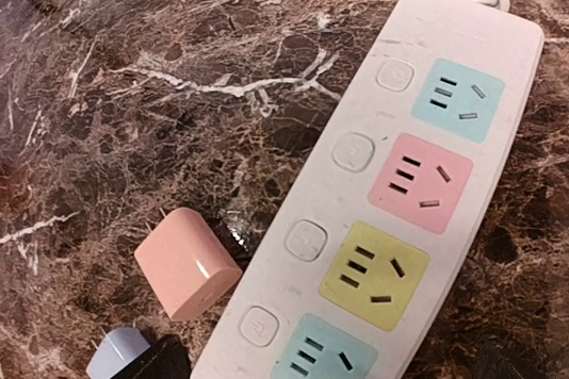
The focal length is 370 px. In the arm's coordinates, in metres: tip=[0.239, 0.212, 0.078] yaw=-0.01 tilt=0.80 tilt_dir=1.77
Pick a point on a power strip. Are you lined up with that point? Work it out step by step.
Power strip: pixel (323, 326)
Going straight down, the gripper lands at: (354, 344)
Error right in the image ~ -0.013 m
Error up in the image ~ 0.007 m
Image right, in the arm's axes = (cos(yaw), sin(yaw)) = (cos(-0.01), sin(-0.01)) = (1.000, -0.010)
Image up, in the arm's axes = (-sin(yaw), cos(yaw)) = (0.010, 1.000)
Move = error right * image right + error up * image up = -0.013 * (1.000, -0.010) + 0.007 * (0.010, 1.000) = (-0.013, 0.007) m
New position = tip + move = (0.239, 0.212) + (-0.013, 0.007) = (0.226, 0.219) m
Length of the move = sqrt((-0.013)**2 + 0.007**2) = 0.015 m
Lined up (within 0.02 m)? 0.015 < 0.02, so yes
